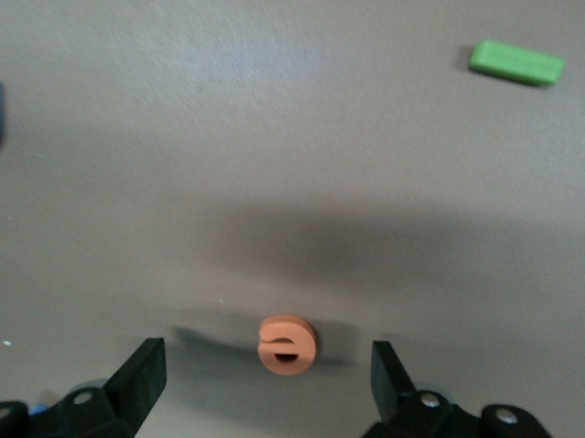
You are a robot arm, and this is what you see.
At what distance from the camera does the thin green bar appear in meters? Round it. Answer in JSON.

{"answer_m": 0.13}

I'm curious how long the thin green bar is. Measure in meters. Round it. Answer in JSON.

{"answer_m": 0.03}

